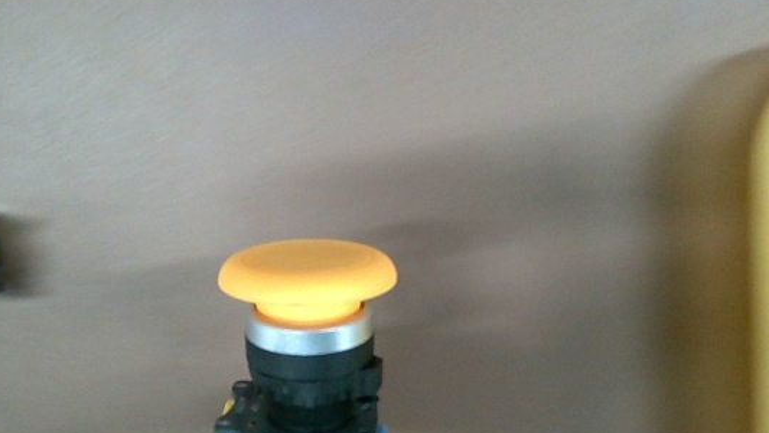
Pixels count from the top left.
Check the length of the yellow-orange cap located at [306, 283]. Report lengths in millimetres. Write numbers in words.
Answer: Thirty-nine millimetres.
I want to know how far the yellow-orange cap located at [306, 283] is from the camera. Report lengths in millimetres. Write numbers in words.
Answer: One hundred sixteen millimetres.
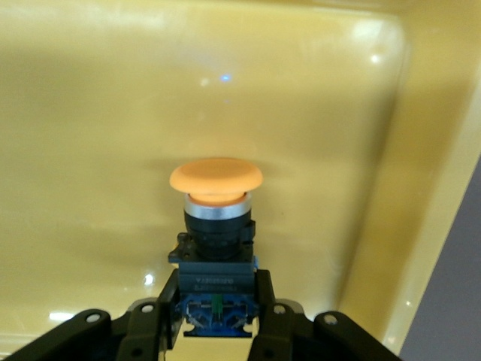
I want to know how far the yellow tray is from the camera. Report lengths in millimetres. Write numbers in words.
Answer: One hundred thirty millimetres.
